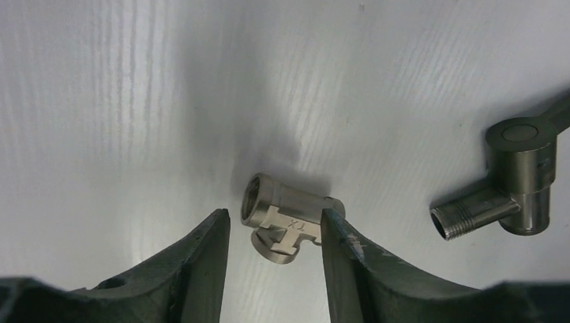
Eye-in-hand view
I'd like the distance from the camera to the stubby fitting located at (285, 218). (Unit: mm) Approx. 154 millimetres
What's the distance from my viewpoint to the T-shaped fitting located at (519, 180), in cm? Approx. 17.2 centimetres
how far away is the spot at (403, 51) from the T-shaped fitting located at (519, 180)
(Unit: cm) Approx. 8.9 centimetres
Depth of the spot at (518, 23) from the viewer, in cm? Approx. 16.1 centimetres
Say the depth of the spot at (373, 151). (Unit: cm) Approx. 17.7 centimetres
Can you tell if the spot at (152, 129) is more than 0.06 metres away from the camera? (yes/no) Yes
